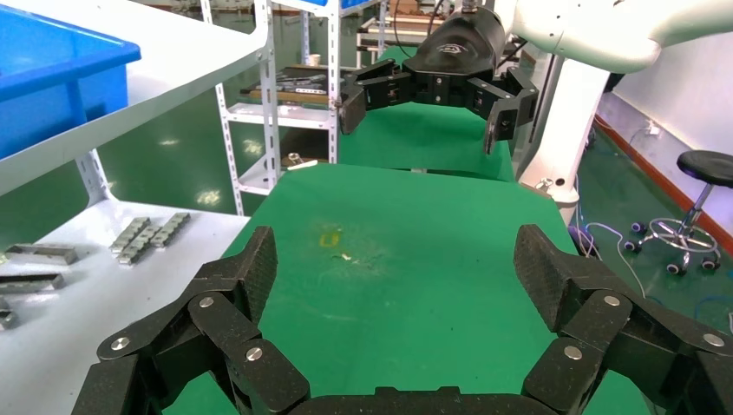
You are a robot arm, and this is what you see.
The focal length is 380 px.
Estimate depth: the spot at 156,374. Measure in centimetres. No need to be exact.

approximately 10 centimetres

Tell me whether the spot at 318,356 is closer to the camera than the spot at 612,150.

yes

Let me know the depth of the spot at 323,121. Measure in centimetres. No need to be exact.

approximately 139 centimetres

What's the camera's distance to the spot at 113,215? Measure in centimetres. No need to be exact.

approximately 83 centimetres

